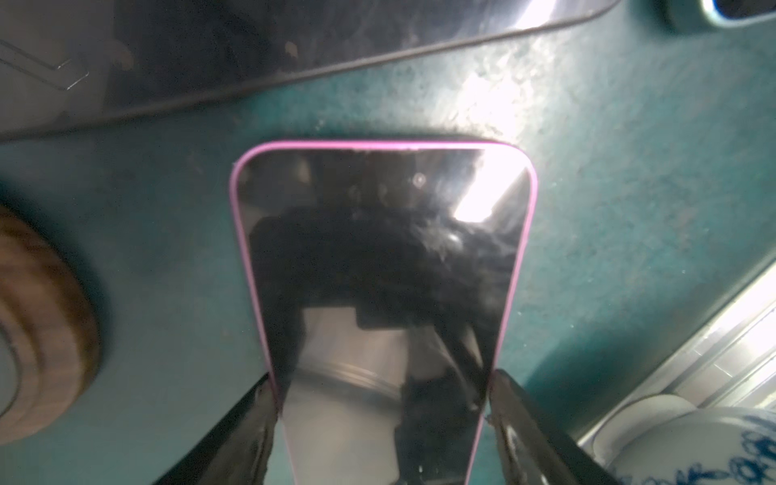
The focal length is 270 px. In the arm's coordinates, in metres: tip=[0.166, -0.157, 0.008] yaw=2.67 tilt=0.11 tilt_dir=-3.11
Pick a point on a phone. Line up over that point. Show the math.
Phone: pixel (384, 231)
Spot straight below the gripper: (381, 393)
Offset right in the image ≈ 0.000 m
Offset up in the image ≈ 0.058 m
Image right, in the arm's axes = (cos(yaw), sin(yaw)) = (cos(2.67), sin(2.67)) = (-0.891, 0.454)
Image up, in the arm's axes = (-sin(yaw), cos(yaw)) = (-0.454, -0.891)
Move = offset right × image right + offset up × image up = 0.000 × (-0.891, 0.454) + 0.058 × (-0.454, -0.891) = (-0.026, -0.052) m
Goal = tip + move = (0.166, -0.157) + (-0.026, -0.052) = (0.140, -0.209) m
Length of the move = √((-0.026)² + (-0.052)²) = 0.058 m
Lined up before moving (within 0.02 m)? 0.058 ≥ 0.02, so no
